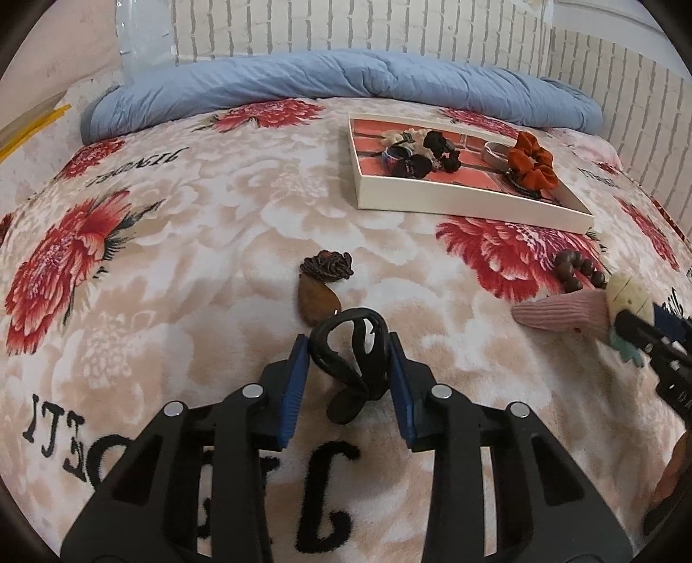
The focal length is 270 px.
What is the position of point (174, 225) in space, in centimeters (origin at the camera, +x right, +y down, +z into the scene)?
(-16.6, -4.8, 21.6)

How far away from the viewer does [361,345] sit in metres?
0.111

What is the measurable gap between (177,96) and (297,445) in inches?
32.50

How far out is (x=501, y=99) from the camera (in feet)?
2.036

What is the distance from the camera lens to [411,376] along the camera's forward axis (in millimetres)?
85

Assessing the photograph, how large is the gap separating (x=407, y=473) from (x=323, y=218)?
0.642 ft

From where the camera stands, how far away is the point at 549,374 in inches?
5.32

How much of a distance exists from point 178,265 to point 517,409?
0.226 meters

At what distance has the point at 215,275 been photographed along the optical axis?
177 millimetres

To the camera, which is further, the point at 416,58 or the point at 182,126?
the point at 416,58

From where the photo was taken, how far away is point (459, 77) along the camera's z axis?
0.617 meters

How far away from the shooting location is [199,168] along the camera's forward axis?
30.1cm

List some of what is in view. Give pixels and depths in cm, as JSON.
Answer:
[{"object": "brown pendant", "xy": [318, 299], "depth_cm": 16.3}, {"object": "rolled blue quilt", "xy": [303, 85], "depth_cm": 57.4}]

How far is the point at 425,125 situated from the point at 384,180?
0.262 metres

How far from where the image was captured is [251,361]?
0.138 meters

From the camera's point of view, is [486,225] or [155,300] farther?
[486,225]

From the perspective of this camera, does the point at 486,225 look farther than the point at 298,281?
Yes

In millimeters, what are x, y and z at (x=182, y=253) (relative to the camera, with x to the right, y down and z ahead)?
(-135, -18, 191)
